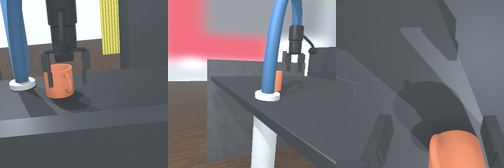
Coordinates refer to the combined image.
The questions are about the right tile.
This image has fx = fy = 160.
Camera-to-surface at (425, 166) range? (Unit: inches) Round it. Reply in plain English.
The depth at the surface at (425, 166) is 13 inches.
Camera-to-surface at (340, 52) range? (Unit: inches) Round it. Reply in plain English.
The depth at the surface at (340, 52) is 8 inches.
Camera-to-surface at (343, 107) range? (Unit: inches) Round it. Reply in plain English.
The depth at the surface at (343, 107) is 10 inches.
